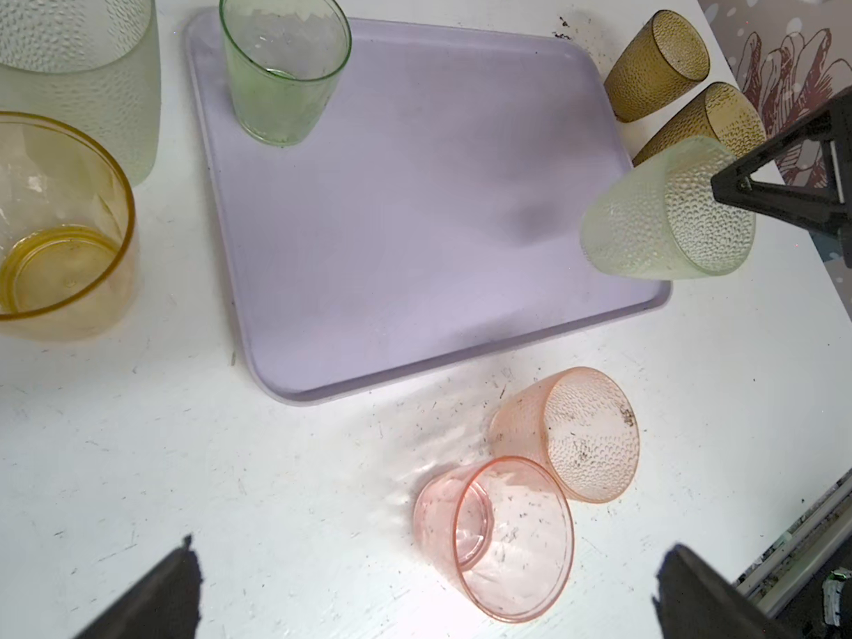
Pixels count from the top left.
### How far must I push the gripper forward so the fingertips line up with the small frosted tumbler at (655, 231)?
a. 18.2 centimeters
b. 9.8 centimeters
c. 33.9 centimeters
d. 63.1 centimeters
a

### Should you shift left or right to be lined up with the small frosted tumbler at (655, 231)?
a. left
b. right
b

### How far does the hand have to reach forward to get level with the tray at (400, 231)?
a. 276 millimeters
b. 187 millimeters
a

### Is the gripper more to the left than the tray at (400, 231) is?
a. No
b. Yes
a

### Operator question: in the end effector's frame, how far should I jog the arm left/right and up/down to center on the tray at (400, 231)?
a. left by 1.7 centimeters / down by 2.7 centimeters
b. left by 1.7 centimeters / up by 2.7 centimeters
a

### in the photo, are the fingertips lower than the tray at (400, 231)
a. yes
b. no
a

